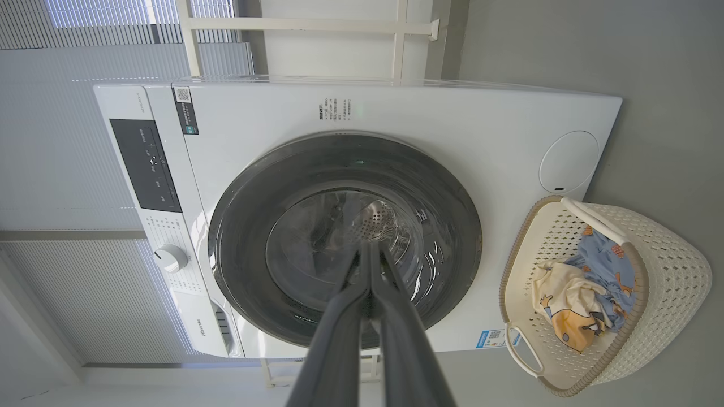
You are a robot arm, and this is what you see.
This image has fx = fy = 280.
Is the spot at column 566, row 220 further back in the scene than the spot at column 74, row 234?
No
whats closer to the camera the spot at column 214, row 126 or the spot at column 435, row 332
spot at column 214, row 126
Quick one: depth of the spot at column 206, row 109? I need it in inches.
15.1
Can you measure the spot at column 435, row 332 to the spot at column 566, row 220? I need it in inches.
13.6
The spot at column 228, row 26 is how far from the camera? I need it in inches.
40.1
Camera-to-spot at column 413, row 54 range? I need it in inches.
45.8
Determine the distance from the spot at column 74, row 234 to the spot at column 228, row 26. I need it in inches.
53.6
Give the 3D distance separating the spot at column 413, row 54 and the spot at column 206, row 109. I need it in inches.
40.0
